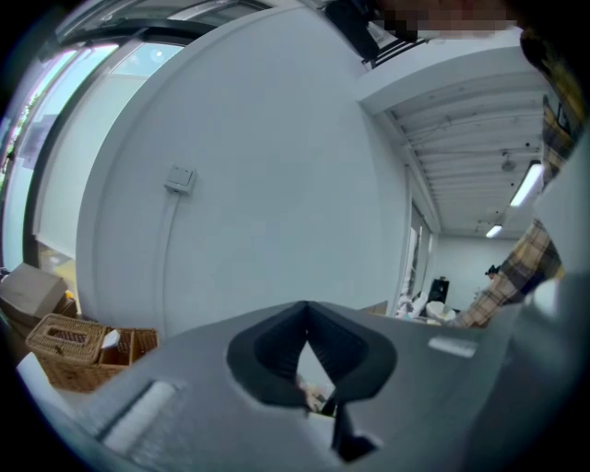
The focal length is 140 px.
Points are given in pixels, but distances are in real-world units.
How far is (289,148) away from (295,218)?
0.328 m

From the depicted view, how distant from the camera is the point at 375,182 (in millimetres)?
1058

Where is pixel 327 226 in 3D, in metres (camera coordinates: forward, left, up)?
(0.741, -0.157, 0.049)

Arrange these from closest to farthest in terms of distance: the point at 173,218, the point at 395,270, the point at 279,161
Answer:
the point at 173,218
the point at 279,161
the point at 395,270

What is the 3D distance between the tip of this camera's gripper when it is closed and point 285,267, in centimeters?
50.7

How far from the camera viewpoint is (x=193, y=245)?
1.327 ft

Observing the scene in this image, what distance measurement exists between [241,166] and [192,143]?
0.204 meters

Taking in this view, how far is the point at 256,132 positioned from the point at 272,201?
0.312m

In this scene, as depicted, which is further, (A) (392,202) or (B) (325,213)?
(A) (392,202)

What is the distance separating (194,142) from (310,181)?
52.4 centimetres

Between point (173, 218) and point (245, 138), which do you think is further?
point (245, 138)

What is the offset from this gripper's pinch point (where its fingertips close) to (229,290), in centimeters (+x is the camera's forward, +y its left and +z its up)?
(36.3, 27.1, -15.7)

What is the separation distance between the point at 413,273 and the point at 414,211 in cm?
189.7

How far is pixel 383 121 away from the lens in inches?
43.40

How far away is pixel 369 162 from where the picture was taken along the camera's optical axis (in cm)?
99.6

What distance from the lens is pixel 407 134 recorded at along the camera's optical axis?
1.325 m

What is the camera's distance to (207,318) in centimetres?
42.6

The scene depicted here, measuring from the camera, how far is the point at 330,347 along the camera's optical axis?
76 mm

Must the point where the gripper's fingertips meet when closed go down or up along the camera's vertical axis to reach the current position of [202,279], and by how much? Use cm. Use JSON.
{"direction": "down", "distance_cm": 10.4}

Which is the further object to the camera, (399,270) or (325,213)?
(399,270)

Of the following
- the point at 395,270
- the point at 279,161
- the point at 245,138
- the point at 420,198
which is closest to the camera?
the point at 245,138

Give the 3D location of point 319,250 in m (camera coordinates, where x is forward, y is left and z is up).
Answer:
(0.715, -0.108, -0.078)

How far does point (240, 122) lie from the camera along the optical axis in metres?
0.455

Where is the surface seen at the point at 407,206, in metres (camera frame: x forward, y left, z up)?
(1.638, -1.527, 0.398)

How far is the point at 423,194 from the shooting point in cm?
218.0

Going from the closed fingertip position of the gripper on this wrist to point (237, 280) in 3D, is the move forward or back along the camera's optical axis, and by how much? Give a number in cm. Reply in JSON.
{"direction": "forward", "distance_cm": 38.1}

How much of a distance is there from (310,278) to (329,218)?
0.336 meters
